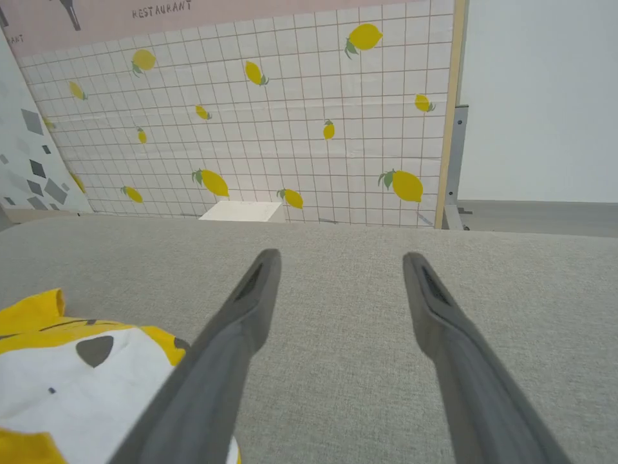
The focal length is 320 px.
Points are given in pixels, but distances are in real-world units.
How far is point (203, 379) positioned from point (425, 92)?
2.620 feet

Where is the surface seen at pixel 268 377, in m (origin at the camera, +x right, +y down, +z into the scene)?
(-0.027, 0.099, 0.218)

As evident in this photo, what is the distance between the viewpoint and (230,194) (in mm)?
1031

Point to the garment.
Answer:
[47,387]

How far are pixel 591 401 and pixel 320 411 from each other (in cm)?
16.3

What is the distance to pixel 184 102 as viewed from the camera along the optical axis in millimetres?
901

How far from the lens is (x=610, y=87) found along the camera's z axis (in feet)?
2.438

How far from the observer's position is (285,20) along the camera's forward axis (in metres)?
0.723

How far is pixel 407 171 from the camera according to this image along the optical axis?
2.714 feet

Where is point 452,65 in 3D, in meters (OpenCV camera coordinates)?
(0.318, -0.369, 0.676)

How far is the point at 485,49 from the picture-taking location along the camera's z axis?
78.8cm

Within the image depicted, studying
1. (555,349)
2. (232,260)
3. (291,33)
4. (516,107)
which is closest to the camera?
(555,349)

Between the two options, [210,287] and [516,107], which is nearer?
[210,287]

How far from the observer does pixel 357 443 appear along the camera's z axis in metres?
0.175

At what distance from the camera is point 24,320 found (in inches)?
10.15

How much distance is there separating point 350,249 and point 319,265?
1.78 inches

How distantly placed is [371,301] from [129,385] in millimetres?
178

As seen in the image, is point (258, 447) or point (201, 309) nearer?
point (258, 447)
